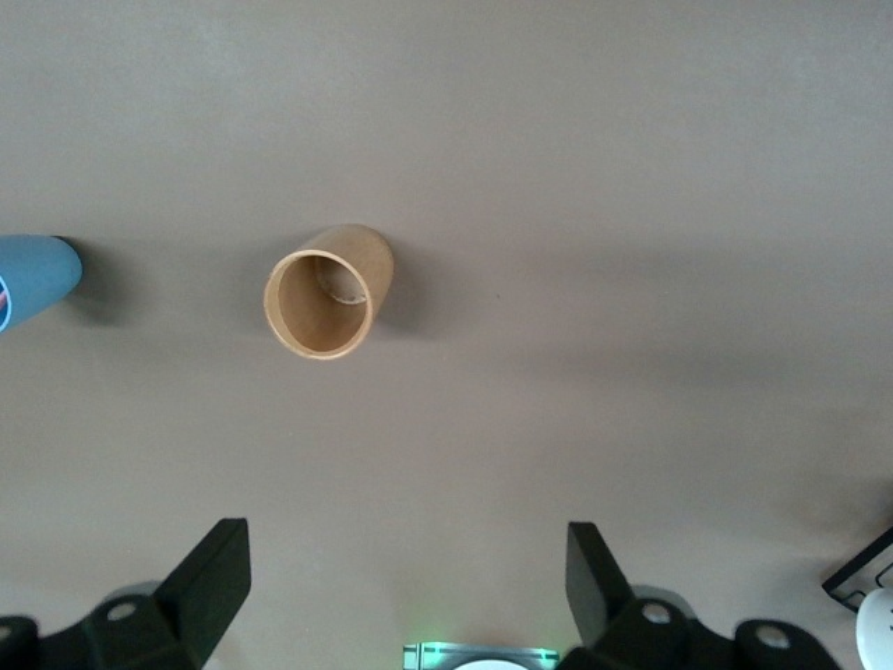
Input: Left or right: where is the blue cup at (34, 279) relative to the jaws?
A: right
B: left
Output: B
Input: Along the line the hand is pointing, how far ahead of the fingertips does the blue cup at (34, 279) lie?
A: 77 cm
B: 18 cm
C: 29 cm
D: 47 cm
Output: C
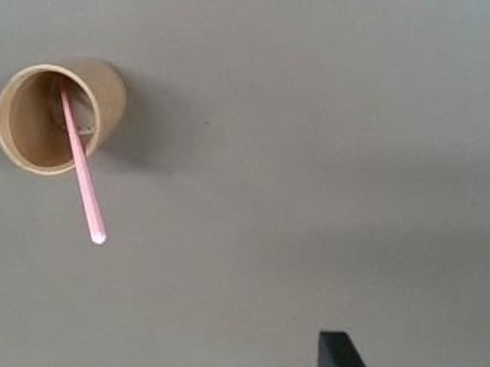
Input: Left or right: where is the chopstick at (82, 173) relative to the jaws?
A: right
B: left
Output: B
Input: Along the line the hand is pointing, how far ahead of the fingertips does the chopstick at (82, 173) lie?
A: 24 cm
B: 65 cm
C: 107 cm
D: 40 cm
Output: A
